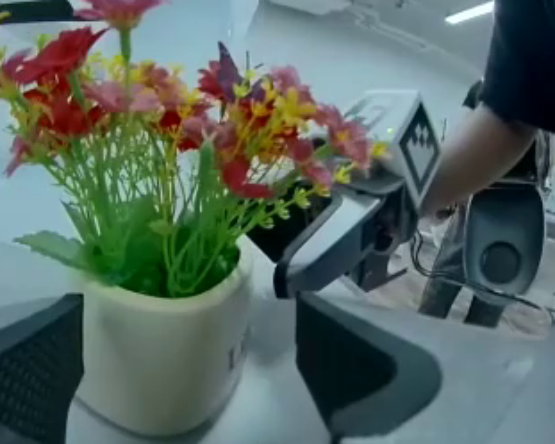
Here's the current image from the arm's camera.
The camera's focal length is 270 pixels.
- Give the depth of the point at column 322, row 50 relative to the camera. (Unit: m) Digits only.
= 3.57
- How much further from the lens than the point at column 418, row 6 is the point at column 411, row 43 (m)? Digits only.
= 0.84
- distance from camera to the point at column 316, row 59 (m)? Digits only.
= 3.58
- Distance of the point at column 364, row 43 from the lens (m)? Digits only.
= 3.81
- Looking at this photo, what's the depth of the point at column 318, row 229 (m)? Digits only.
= 0.16
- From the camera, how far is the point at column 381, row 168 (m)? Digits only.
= 0.20
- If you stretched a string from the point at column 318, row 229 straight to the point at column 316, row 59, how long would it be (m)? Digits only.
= 4.19
